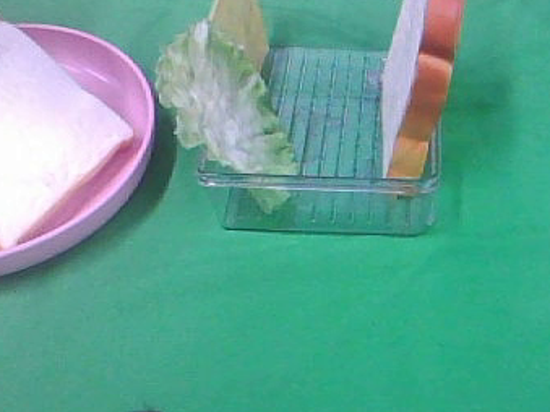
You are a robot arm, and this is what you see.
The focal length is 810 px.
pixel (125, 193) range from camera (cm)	48
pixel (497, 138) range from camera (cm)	50
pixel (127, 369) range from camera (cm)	42
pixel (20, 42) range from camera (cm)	52
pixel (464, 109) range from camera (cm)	53
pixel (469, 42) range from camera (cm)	57
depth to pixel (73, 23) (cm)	62
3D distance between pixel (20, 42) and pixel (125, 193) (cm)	12
